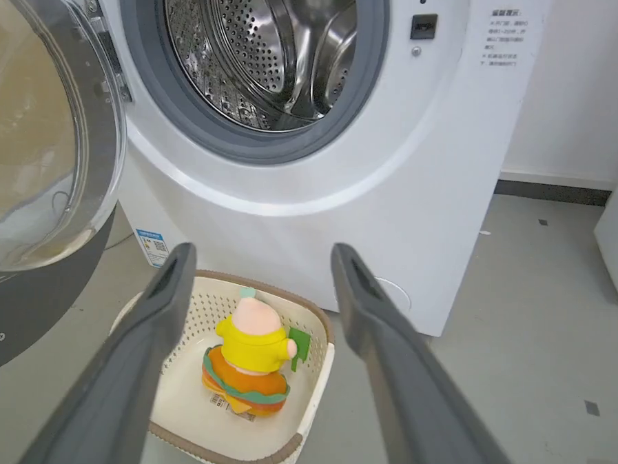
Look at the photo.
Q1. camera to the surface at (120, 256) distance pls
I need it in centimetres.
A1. 82.2 centimetres, roughly.

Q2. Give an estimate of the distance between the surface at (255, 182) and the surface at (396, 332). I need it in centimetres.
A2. About 46.1 centimetres.

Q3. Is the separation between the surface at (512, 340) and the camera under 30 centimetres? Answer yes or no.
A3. No.

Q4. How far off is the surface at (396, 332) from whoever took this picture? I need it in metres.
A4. Close to 0.081 metres.

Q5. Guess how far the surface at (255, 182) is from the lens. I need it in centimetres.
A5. Depth: 51.9 centimetres.

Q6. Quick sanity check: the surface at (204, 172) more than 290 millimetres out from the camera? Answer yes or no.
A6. Yes.

